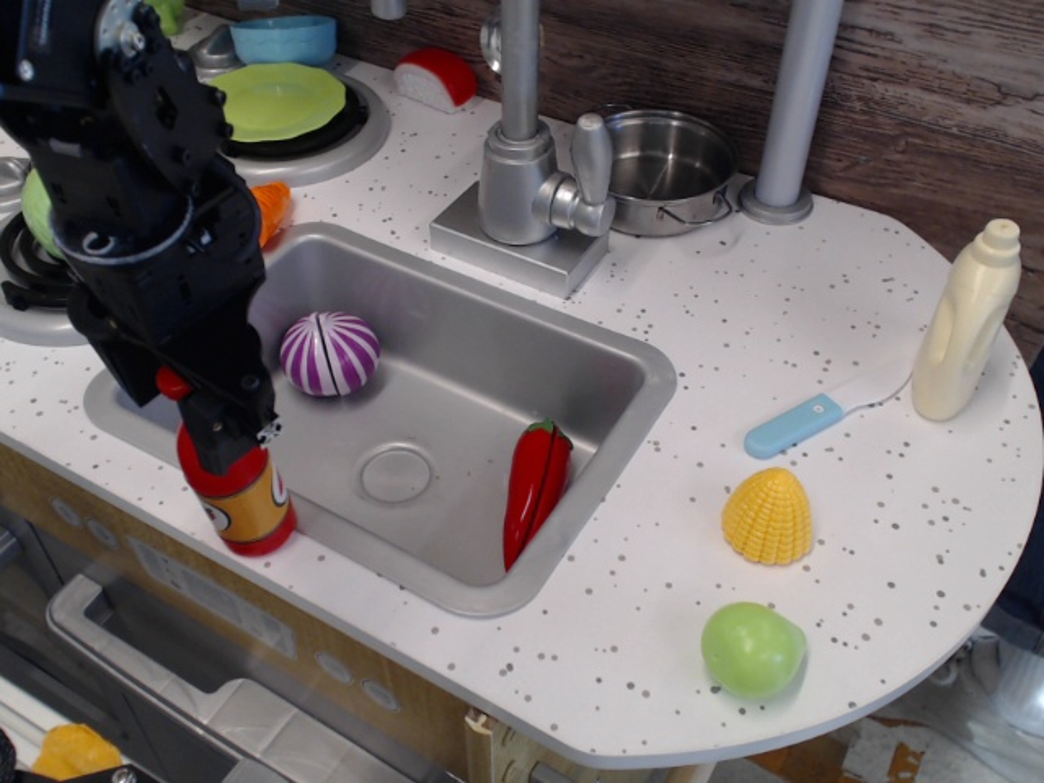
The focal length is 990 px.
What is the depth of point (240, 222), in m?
0.307
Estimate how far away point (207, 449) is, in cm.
33.7
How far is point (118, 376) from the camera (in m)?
0.368
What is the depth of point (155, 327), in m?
0.306
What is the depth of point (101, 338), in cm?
34.8
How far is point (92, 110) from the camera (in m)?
0.228
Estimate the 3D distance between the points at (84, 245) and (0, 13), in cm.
8.8
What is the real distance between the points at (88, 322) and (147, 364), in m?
0.042
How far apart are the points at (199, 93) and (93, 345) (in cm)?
12.9
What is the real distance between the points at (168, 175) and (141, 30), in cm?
4.0
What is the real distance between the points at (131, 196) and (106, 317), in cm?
9.6
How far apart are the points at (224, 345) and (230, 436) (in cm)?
3.5
